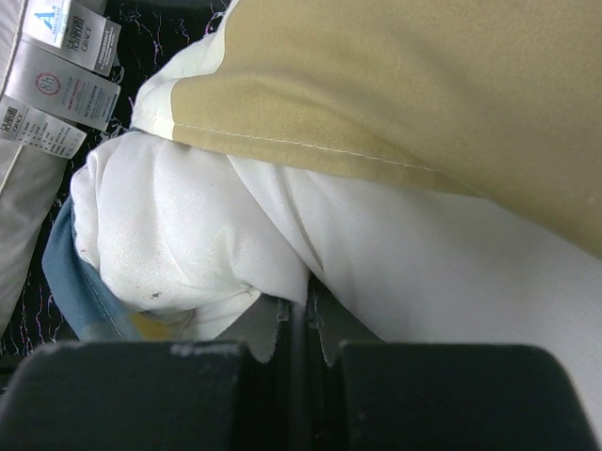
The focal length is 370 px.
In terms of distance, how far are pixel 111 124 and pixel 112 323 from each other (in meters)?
0.349

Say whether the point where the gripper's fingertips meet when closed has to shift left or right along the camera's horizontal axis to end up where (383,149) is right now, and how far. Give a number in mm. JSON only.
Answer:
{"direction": "right", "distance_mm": 29}

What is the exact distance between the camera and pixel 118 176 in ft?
0.484

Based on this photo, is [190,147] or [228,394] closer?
[228,394]

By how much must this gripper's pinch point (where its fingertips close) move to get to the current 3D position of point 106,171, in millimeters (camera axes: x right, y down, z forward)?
(-80, -43, 1)

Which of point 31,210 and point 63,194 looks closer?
point 31,210

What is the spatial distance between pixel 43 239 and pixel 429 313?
1.585 ft

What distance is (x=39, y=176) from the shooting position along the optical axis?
0.388 m

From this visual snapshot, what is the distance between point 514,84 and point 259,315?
4.35 inches

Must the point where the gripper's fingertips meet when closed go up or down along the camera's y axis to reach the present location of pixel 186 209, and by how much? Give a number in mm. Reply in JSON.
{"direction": "up", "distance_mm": 26}

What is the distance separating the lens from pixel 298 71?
0.447ft

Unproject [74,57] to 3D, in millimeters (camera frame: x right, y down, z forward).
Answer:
(-213, -159, 337)

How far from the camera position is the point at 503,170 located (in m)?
0.119

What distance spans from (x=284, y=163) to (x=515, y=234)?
8.7 centimetres

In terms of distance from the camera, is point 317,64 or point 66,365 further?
point 317,64

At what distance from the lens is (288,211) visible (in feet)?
0.423

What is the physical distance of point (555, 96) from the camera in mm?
116

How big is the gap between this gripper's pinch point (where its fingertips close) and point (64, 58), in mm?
335

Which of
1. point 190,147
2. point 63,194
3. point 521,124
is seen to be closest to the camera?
point 521,124

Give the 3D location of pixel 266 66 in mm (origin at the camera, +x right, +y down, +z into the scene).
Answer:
(-15, -62, 140)

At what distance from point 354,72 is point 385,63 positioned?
11 millimetres

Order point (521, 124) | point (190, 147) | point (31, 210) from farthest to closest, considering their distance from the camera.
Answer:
point (31, 210) > point (190, 147) > point (521, 124)

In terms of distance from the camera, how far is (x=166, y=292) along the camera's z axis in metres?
0.135

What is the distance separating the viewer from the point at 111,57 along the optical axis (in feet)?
1.157

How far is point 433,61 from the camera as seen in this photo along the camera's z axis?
0.128m

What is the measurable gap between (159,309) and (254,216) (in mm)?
55

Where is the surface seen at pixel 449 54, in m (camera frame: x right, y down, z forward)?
(0.050, -0.061, 0.127)
